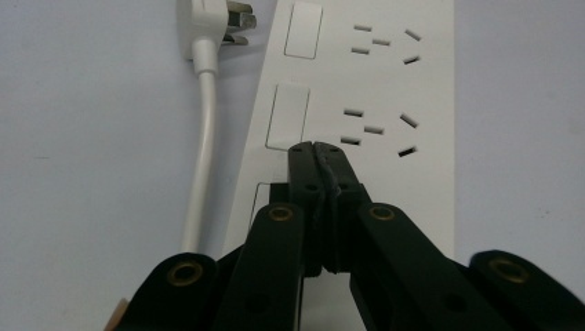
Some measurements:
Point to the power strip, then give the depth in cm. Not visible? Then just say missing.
(387,88), 13.2 cm
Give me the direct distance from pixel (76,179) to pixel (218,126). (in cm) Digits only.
7.1
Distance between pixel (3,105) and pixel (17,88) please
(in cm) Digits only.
1.0
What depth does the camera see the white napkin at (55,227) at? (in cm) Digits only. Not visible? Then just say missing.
missing
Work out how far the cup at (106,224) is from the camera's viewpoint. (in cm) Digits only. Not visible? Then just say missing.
missing
